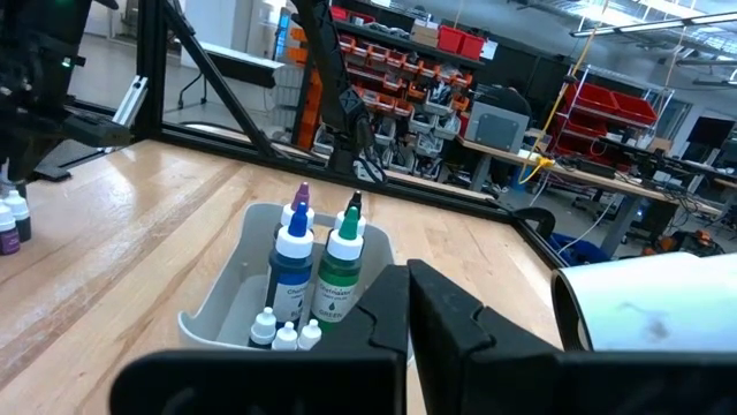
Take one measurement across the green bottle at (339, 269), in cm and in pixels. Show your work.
Real size ≈ 3.2 cm
Edge pixels: (319, 265), (358, 273)
Size in the image = √((358 - 319)² + (273 - 265)²) = 40 px
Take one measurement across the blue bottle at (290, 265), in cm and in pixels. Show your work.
Real size ≈ 3.2 cm
Edge pixels: (268, 263), (310, 267)
Size in the image = √((310 - 268)² + (267 - 263)²) = 42 px
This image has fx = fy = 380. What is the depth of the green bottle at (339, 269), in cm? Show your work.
Distance = focal length · real size / size in the image = 380 · 3.2 / 40 = 30.4 cm
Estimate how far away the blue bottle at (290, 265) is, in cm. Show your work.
Distance = focal length · real size / size in the image = 380 · 3.2 / 42 = 29.0 cm
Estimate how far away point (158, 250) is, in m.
0.388
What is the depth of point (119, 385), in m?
0.037
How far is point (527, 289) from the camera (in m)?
0.521
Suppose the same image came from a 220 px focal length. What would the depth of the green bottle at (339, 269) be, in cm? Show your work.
Distance = focal length · real size / size in the image = 220 · 3.2 / 40 = 17.6 cm
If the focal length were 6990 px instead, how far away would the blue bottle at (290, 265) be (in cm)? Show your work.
Distance = focal length · real size / size in the image = 6990 · 3.2 / 42 = 532.6 cm
